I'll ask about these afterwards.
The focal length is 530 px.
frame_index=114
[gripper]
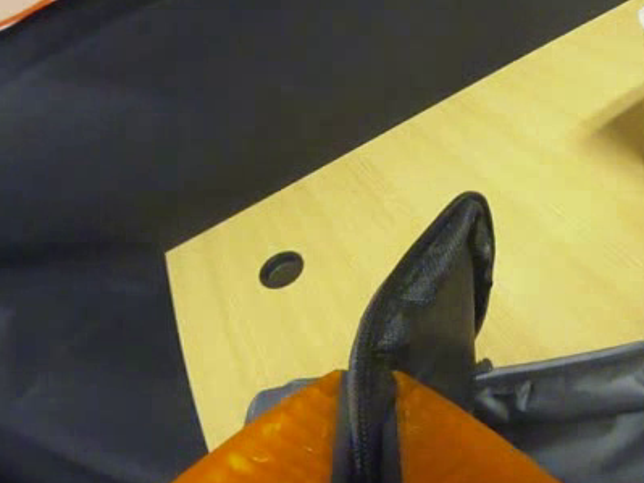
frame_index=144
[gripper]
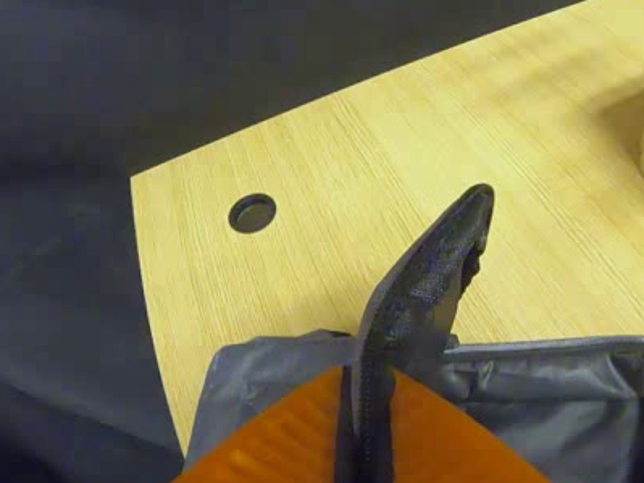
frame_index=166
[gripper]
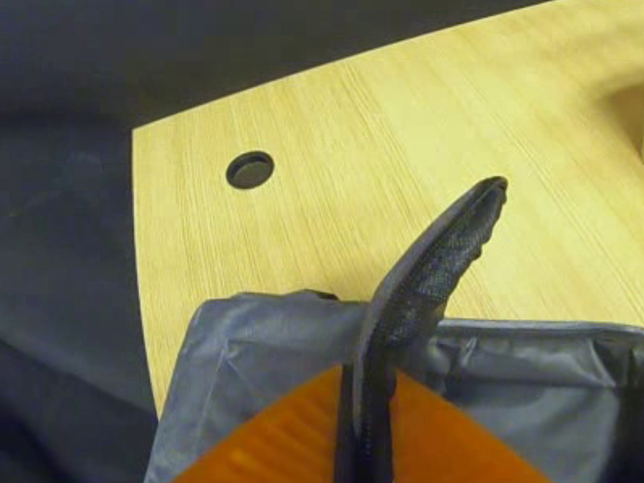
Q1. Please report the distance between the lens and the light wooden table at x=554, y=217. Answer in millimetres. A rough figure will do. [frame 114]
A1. 504 mm

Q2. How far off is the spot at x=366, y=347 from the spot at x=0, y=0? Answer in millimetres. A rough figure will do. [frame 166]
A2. 536 mm

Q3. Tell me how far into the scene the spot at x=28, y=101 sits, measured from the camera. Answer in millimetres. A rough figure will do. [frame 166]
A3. 541 mm

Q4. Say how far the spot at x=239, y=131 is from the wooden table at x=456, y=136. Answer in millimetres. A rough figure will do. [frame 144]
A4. 284 mm

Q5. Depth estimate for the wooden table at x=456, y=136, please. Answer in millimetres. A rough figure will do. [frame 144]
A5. 583 mm

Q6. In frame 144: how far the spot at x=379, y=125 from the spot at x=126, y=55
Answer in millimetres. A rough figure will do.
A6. 318 mm

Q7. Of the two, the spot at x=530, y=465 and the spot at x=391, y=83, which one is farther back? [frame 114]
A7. The spot at x=391, y=83

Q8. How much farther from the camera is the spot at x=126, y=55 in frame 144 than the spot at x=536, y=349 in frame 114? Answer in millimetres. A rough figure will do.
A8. 76 mm

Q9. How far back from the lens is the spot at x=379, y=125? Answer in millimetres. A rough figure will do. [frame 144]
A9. 620 mm

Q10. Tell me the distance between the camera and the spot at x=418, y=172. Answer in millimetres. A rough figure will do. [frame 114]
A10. 632 mm

